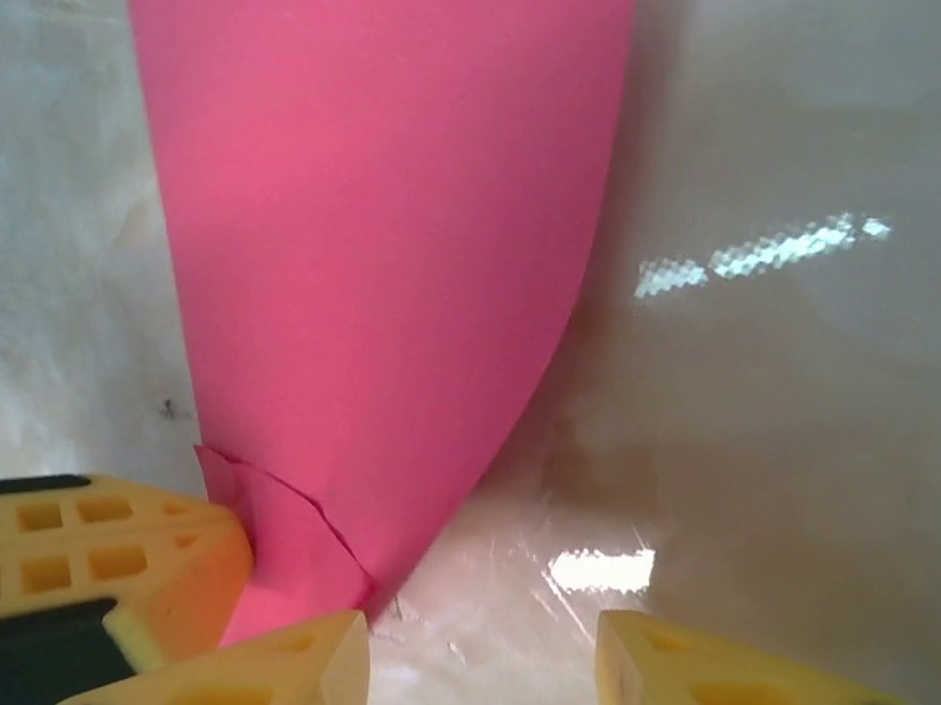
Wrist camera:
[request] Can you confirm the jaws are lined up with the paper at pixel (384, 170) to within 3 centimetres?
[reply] no
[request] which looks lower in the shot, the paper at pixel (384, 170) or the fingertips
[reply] the fingertips
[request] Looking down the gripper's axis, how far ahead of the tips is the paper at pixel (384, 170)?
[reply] 34 millimetres
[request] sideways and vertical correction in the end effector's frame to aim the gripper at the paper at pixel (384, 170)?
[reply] 15 millimetres left; 61 millimetres up
